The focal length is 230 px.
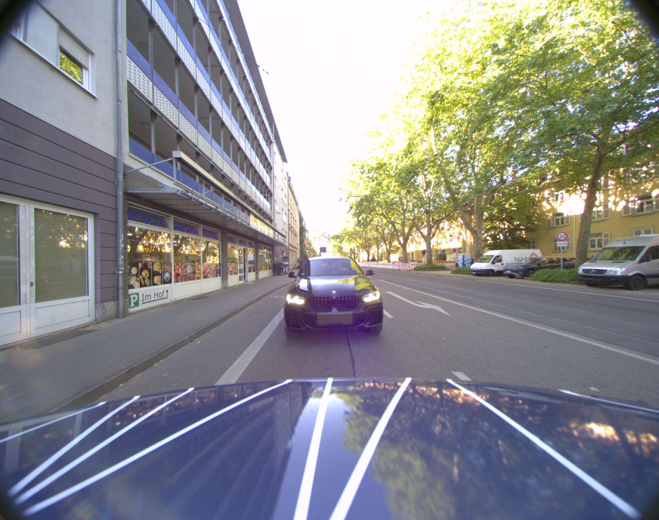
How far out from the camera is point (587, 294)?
10.1 m

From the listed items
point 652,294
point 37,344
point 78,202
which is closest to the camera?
point 37,344

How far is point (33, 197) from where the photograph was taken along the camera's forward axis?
4031 millimetres

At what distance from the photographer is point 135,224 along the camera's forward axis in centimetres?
748

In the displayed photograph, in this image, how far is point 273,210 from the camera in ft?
80.9

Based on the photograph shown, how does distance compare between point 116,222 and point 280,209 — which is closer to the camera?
point 116,222

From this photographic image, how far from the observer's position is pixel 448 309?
7695mm

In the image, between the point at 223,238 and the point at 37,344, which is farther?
the point at 223,238

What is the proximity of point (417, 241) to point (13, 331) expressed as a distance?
69775 mm

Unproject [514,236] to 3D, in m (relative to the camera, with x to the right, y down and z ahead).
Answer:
(23.40, -3.33, 29.44)

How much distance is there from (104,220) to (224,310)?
3.81 metres

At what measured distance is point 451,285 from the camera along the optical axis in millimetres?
14463

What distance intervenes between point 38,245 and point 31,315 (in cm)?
124

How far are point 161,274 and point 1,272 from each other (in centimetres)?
369

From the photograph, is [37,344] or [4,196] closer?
[4,196]

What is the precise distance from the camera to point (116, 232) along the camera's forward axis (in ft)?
18.1

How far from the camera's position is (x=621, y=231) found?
21481mm

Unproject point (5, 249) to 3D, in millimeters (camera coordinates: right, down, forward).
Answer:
(-5274, -217, 3749)

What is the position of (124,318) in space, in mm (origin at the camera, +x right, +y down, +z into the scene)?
(-5248, 1432, 5889)

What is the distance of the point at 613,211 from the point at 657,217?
305cm

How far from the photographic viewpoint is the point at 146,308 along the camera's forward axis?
673 centimetres

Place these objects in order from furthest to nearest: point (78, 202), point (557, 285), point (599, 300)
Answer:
point (557, 285) > point (599, 300) > point (78, 202)

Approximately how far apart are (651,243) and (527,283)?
5553mm
